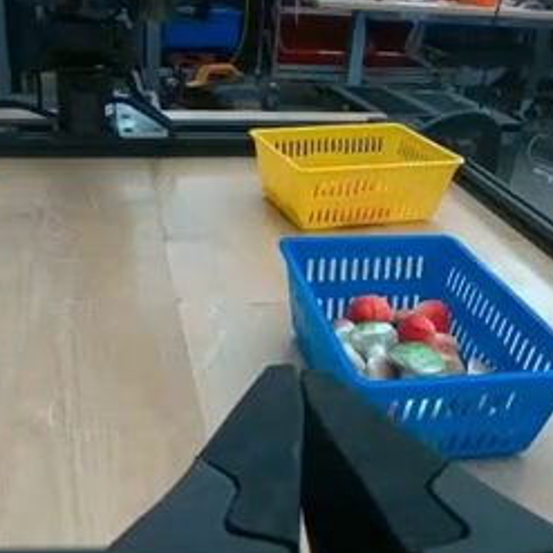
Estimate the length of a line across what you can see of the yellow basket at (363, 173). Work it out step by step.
Physical span ≈ 15.6 cm
Edges: (263, 180), (453, 171)
Span in the image = √((453 − 263)² + (180 − 171)²) = 190 px
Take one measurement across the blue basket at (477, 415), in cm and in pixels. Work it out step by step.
Physical span ≈ 17.3 cm
Edges: (286, 240), (552, 413)
Span in the image = √((552 − 286)² + (413 − 240)²) = 317 px
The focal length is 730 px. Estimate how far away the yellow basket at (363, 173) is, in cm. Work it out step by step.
Distance from the camera = focal length × physical span ÷ span in the image = 730 × 15.6 ÷ 190 = 59.9 cm
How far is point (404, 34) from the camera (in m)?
3.84
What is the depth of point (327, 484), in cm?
8.3
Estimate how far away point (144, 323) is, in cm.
44.9
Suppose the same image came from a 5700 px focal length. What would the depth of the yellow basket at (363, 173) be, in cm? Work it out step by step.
Distance from the camera = focal length × physical span ÷ span in the image = 5700 × 15.6 ÷ 190 = 468.0 cm
